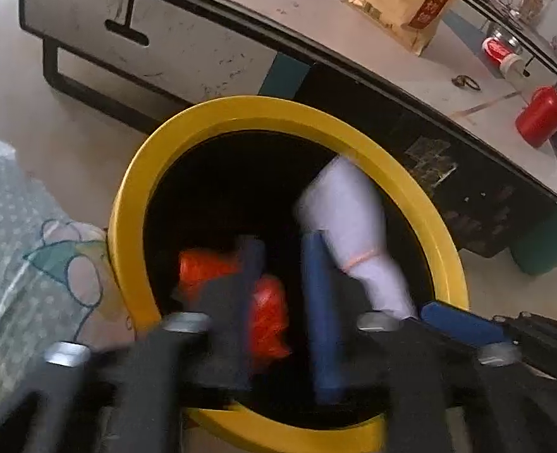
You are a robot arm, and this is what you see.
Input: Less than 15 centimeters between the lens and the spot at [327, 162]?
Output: nope
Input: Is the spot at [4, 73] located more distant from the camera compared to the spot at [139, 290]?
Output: yep
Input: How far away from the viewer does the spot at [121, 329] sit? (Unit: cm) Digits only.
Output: 15.3
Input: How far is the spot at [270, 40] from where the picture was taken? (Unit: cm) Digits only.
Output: 59.0
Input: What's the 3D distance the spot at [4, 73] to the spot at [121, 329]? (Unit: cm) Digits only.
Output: 105.2
